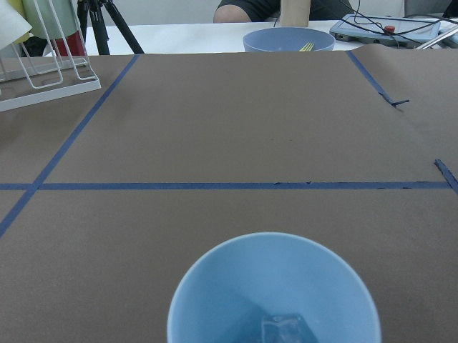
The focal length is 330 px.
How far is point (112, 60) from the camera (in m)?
0.625
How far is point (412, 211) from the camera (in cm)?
28.5
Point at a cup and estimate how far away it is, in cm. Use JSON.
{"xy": [271, 293], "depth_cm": 17.2}
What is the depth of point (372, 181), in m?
0.319
